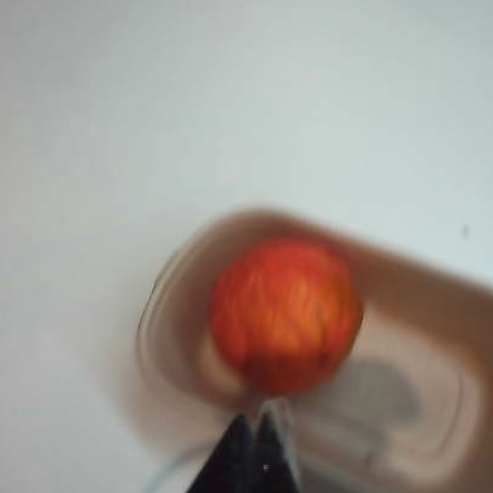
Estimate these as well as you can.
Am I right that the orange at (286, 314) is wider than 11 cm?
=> No
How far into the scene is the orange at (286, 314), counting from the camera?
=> 9.4 in
